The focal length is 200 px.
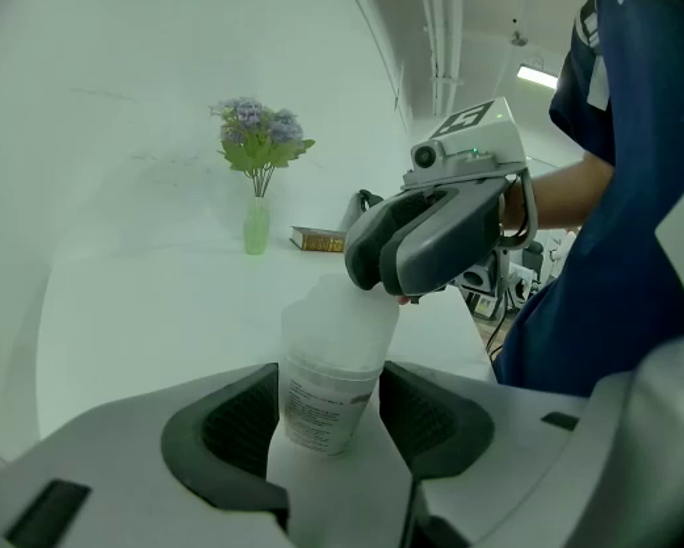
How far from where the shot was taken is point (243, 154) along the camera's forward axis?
305 millimetres

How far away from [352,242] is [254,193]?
0.39 m

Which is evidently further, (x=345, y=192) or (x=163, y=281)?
(x=345, y=192)

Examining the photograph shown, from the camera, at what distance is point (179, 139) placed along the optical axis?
0.30m

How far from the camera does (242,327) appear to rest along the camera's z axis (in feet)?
0.60

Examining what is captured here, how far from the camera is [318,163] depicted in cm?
82.2

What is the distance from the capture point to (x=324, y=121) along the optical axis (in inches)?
30.01

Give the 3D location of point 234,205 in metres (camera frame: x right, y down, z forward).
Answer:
(-0.305, -0.195, 0.499)

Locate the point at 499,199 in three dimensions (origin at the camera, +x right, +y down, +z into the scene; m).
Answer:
(0.086, -0.040, 0.089)

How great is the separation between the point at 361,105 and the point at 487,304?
2.70 m

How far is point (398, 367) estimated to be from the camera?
86mm

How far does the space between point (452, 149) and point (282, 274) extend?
1.018 ft

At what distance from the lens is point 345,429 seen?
0.08 m

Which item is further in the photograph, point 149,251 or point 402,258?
point 149,251

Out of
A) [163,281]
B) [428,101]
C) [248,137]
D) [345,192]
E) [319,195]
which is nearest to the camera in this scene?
[163,281]

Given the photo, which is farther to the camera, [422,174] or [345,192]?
[345,192]

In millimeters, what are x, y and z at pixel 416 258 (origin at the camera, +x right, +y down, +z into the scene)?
(29, -6, 73)

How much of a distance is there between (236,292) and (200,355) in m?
0.13

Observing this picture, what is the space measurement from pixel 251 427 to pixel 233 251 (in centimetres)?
42.9

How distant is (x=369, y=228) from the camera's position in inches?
4.17

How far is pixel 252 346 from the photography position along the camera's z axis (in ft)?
0.54

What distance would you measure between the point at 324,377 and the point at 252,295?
220mm

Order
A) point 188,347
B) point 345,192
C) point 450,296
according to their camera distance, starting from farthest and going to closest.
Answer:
point 345,192 → point 450,296 → point 188,347
